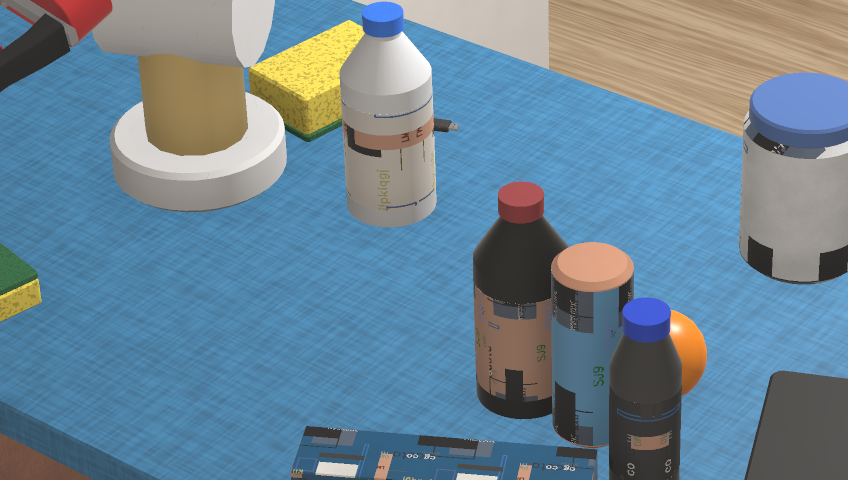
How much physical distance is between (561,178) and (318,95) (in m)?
0.20

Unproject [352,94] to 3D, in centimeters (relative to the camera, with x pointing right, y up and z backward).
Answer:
(-5.2, 10.6, -194.2)

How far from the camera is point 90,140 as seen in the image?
211.1 centimetres

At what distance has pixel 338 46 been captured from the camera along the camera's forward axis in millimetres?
2139

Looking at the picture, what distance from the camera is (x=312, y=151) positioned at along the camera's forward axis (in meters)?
2.09

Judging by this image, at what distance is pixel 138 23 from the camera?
195.0 centimetres

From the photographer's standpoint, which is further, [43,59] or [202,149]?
[202,149]

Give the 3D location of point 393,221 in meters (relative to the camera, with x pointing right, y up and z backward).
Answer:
(-0.023, 0.014, -1.992)

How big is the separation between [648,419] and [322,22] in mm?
683

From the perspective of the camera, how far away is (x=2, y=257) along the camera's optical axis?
1929mm

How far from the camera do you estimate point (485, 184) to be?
6.689 feet

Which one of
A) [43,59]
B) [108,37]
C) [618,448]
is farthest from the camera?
[108,37]

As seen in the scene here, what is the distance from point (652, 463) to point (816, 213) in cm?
26.8

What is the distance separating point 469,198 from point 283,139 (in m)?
0.15

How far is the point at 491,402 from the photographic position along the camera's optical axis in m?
1.80

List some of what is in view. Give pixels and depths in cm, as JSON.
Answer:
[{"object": "can", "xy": [586, 337], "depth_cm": 171.4}]

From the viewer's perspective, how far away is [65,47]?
5.253ft

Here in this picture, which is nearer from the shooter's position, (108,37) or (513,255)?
(513,255)
